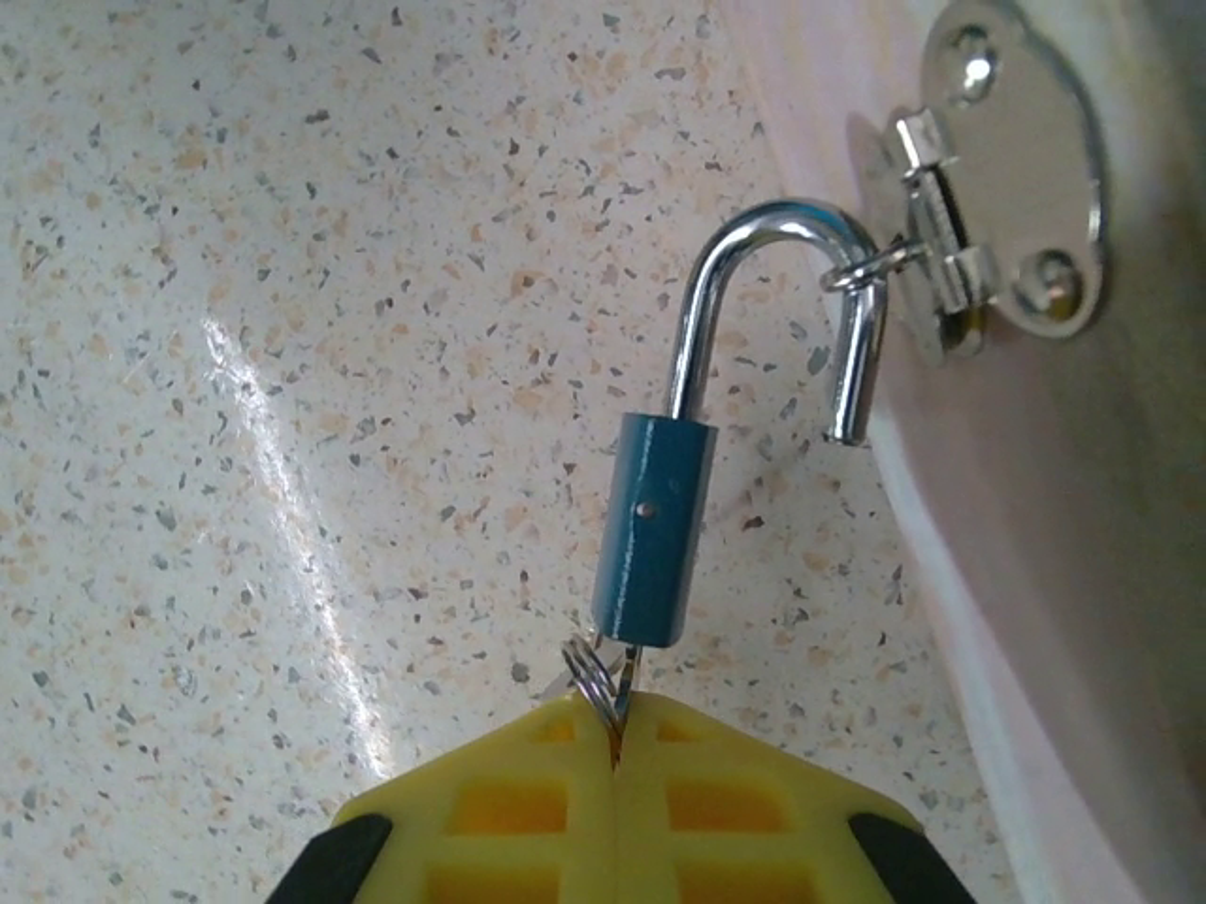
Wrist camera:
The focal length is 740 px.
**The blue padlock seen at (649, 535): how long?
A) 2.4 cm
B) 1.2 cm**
A)

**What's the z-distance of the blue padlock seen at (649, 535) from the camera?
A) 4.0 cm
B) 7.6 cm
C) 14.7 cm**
B)

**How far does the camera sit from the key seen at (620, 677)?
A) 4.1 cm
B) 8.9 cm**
B)

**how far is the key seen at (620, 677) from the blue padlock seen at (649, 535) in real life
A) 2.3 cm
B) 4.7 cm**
A)

